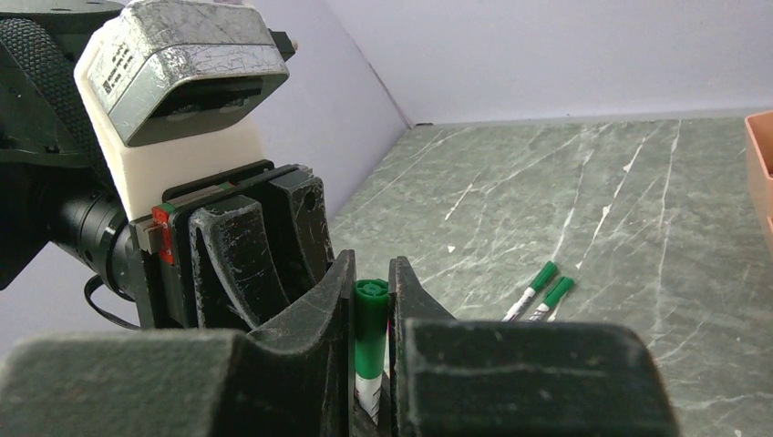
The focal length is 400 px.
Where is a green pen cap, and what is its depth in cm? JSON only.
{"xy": [549, 270], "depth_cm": 45.1}
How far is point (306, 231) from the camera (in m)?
0.16
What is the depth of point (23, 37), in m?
0.14
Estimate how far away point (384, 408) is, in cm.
15.7
